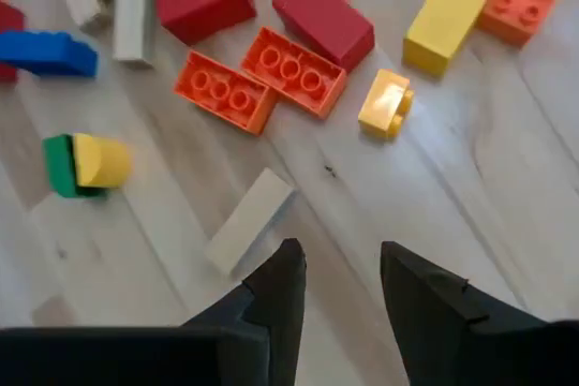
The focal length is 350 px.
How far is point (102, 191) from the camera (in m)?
0.273
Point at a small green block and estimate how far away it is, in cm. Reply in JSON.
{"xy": [57, 145], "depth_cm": 25.0}
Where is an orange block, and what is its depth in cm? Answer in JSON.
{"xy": [279, 62], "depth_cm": 22.3}
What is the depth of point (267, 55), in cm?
22.8
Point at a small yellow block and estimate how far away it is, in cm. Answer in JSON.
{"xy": [386, 106], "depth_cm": 20.0}
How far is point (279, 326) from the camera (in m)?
0.067
